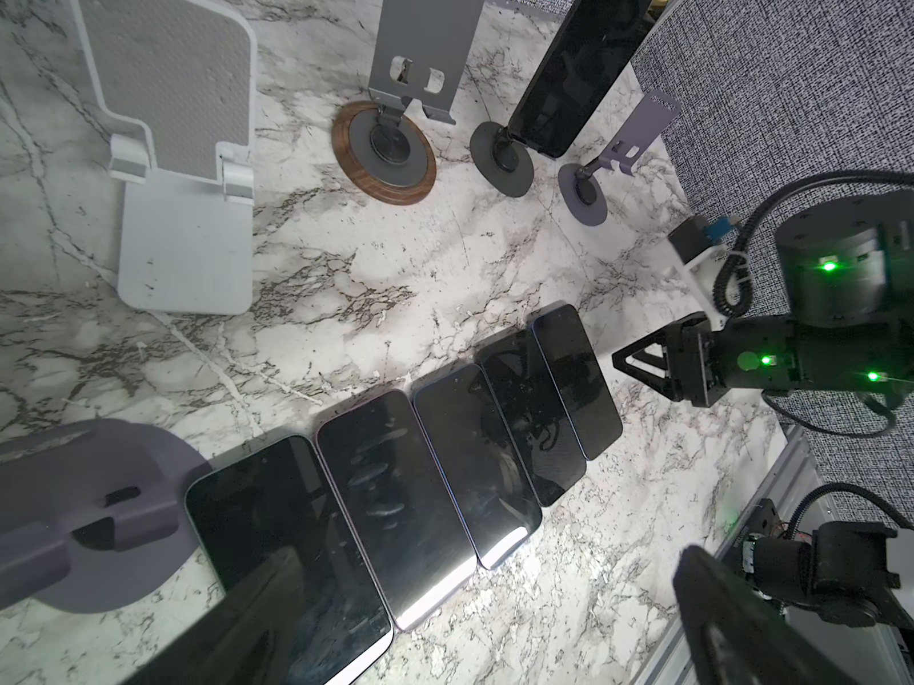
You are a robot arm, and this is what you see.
Taken left-right from the claw, the dark phone at (510,360) is located 3 cm right.
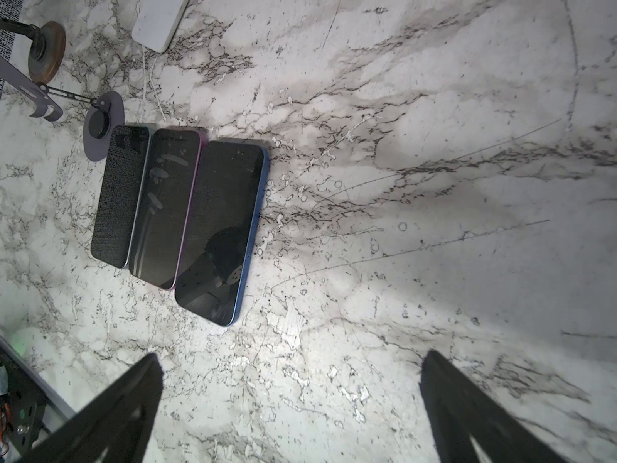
Taken left-right from the claw, the purple-cased phone at (178,145) is located 10 cm left.
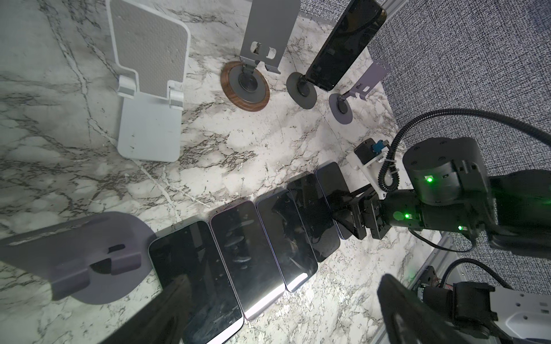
Taken left-right from the claw, the dark phone at (362,19) is located 13 cm right.
